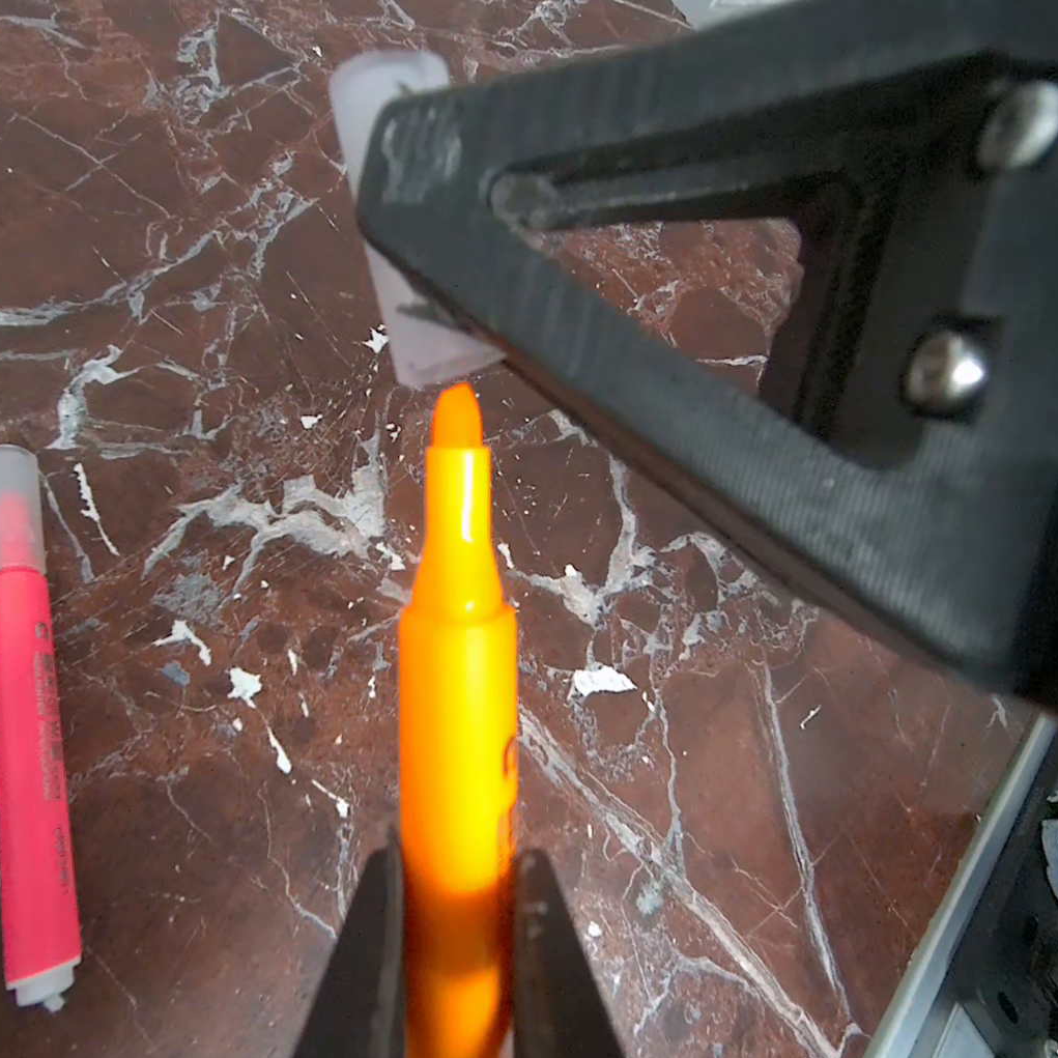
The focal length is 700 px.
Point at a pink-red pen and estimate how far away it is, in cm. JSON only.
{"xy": [27, 745], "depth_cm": 17.8}
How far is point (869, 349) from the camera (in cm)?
7.7
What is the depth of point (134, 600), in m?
0.215
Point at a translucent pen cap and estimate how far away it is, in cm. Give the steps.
Location: (6, 468)
Opposite edges: (5, 444), (14, 567)
Size in pixels = √((14 - 5)² + (567 - 444)²) = 123 px
True size ≈ 3.6 cm
Depth = focal length × true size / size in pixels = 700 × 3.6 / 123 = 20.5 cm
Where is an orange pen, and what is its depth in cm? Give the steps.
Location: (456, 948)
Opposite edges: (400, 751), (516, 751)
Size in pixels = 516 - 400 = 116 px
True size ≈ 1.2 cm
Depth = focal length × true size / size in pixels = 700 × 1.2 / 116 = 7.2 cm
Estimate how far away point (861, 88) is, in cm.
6.7
